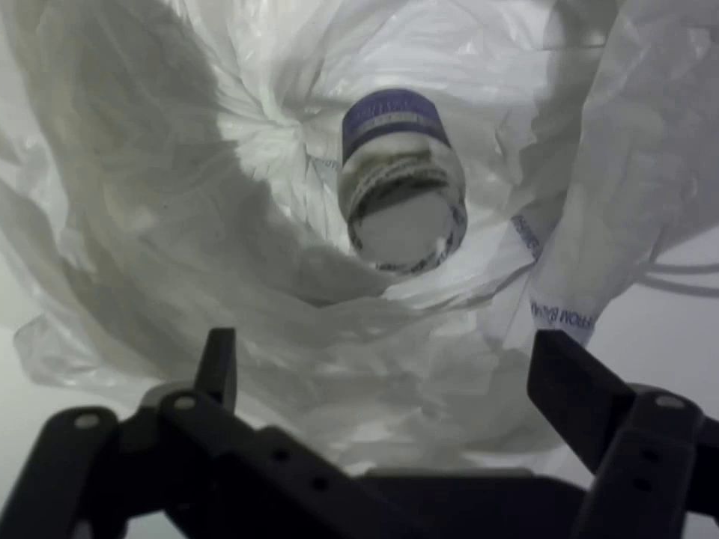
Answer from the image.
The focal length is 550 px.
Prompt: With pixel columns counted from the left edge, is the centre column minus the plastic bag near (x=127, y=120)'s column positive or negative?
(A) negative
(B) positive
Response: B

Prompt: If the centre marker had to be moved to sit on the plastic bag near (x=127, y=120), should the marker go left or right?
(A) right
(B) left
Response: B

